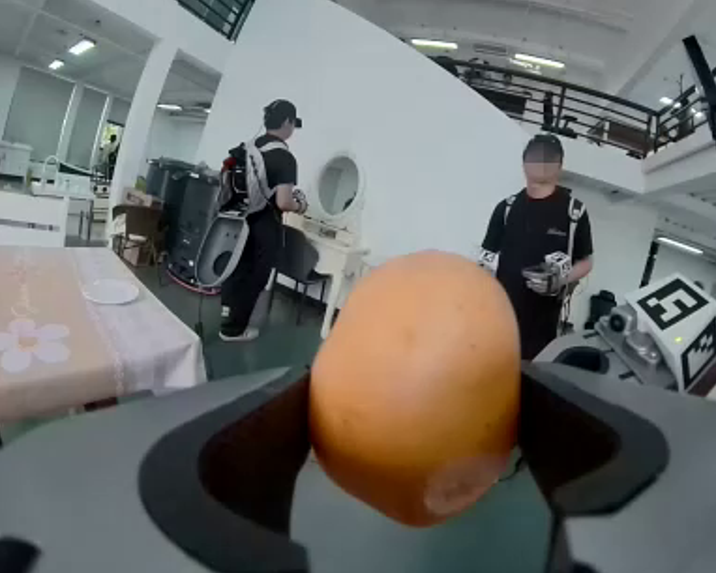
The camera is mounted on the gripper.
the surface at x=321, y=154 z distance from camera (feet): 9
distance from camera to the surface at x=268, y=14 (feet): 9
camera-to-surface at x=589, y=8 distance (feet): 8
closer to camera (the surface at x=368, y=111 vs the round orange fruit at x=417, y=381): round orange fruit at x=417, y=381
